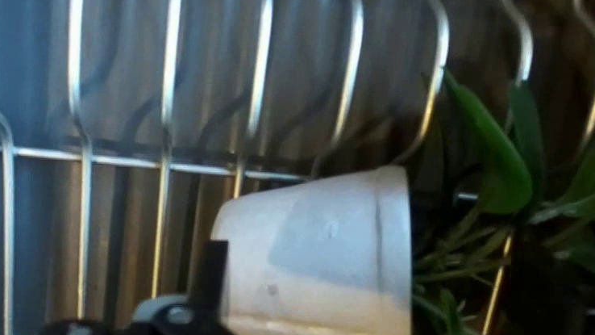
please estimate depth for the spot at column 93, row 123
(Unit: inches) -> 9.6 in.
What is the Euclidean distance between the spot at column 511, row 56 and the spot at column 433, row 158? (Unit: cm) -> 5.5 cm.
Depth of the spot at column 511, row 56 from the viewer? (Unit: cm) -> 26.5 cm.
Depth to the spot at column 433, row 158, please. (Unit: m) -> 0.258 m.
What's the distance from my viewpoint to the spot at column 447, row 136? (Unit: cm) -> 24.0 cm.
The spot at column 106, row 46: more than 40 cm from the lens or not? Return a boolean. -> False
